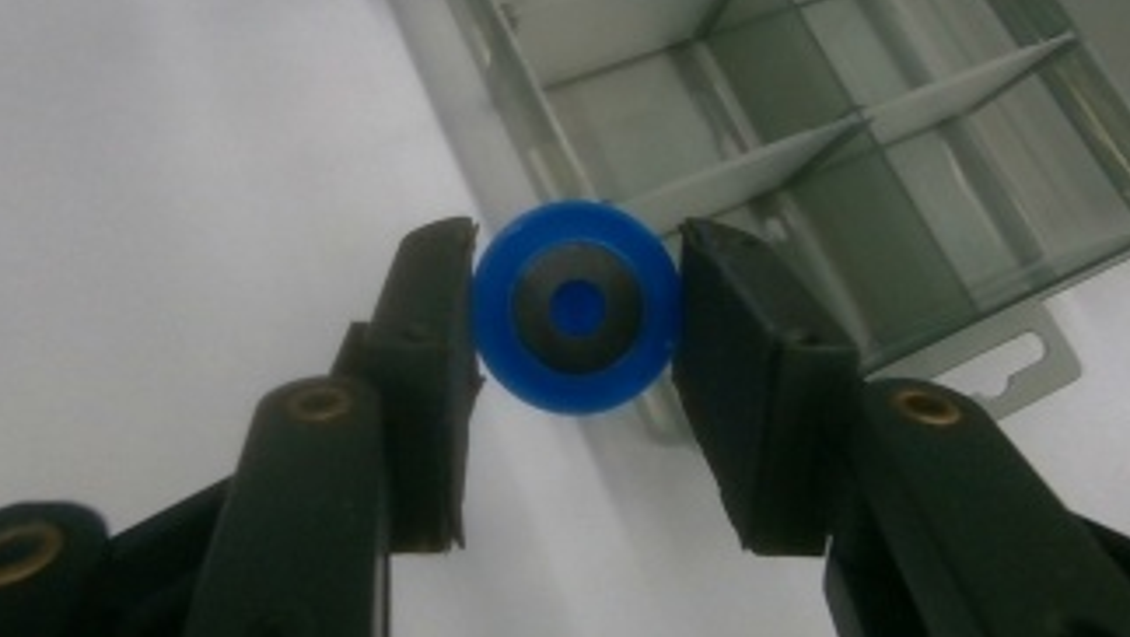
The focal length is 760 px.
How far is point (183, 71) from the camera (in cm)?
19.2
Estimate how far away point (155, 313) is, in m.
0.173
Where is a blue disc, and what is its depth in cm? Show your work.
Pixel: (575, 288)
Opposite edges: (577, 201), (577, 411)
Apparent span = 411 - 201 = 210 px
Actual span: about 2.4 cm
Depth = focal length * actual span / apparent span = 760 * 2.4 / 210 = 8.7 cm
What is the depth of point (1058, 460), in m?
0.189
